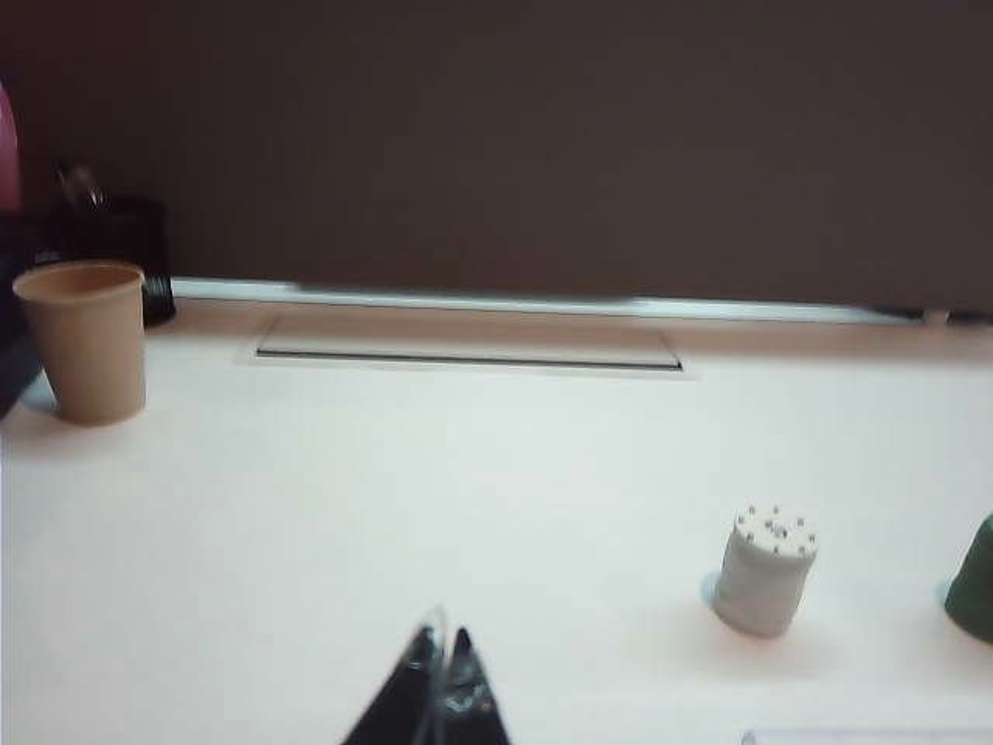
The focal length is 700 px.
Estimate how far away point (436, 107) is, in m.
0.64
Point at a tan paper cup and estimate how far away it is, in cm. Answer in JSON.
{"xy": [87, 340], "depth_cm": 45.2}
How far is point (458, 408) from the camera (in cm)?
53.3
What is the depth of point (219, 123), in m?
0.63
